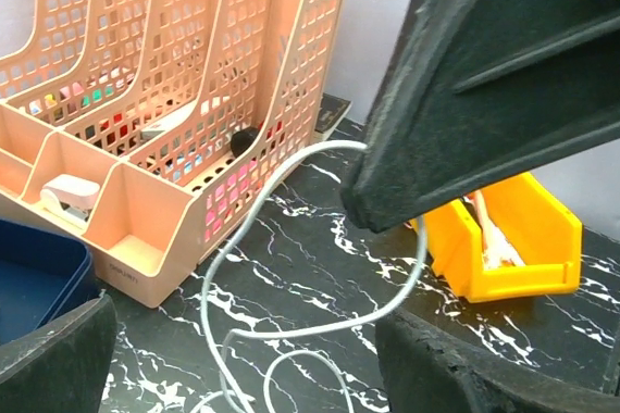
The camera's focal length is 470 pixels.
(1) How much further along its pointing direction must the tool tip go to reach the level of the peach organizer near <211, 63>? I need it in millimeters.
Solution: 372 mm
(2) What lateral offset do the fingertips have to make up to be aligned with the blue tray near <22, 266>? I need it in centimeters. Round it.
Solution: left: 21 cm
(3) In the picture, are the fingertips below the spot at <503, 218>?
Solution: yes
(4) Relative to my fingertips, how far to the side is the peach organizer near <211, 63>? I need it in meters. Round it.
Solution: left: 0.04 m
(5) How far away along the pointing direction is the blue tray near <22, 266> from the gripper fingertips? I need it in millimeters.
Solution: 186 mm
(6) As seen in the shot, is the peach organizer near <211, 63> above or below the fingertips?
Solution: above
